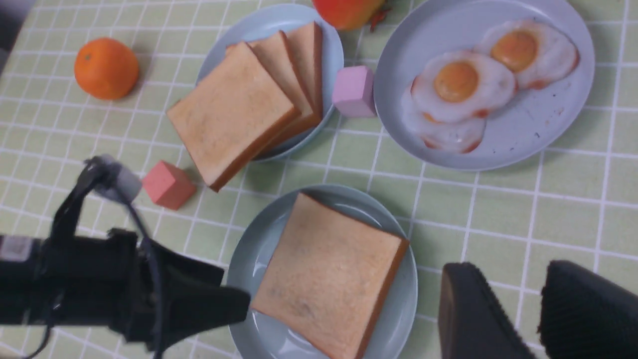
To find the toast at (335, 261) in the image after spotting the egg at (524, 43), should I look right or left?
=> Left.
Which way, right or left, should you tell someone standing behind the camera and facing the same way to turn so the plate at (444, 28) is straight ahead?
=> Right.
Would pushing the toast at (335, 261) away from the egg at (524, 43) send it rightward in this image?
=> No.
